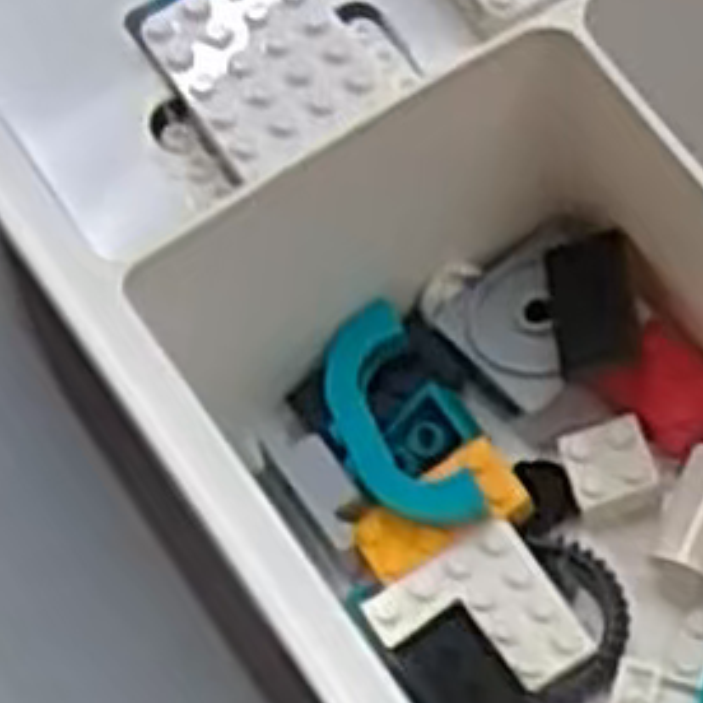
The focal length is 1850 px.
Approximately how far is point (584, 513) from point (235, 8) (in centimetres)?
11.3

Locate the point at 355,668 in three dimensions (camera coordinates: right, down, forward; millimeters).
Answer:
(0, 47, 275)

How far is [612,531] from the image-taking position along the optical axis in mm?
348

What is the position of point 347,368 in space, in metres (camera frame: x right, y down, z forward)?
(-0.001, 0.003, 0.356)

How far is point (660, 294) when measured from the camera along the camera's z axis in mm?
358

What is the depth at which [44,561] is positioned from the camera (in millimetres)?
392

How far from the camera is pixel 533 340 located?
360 millimetres

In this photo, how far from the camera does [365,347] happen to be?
0.356 metres

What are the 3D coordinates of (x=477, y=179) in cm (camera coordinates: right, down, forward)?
(2.5, -3.3, 36.4)

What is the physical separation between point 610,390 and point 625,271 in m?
0.024

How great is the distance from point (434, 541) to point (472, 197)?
0.070 meters

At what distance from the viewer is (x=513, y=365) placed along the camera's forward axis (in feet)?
1.181

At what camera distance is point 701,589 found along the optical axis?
0.337 metres

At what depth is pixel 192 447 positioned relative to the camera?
29.7 centimetres

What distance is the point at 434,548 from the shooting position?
1.126 ft
